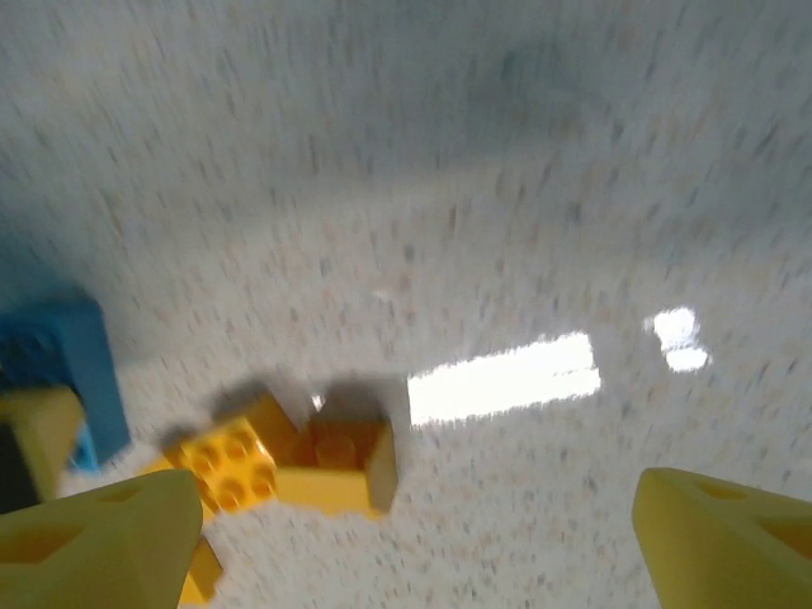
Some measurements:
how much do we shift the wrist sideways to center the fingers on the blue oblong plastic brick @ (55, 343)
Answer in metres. About 0.125 m left, I think.
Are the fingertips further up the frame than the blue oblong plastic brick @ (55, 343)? No.
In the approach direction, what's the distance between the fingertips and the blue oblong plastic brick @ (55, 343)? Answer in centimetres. Something like 8.0 cm.
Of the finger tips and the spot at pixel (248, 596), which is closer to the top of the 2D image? The finger tips are nearer the top of the 2D image than the spot at pixel (248, 596).
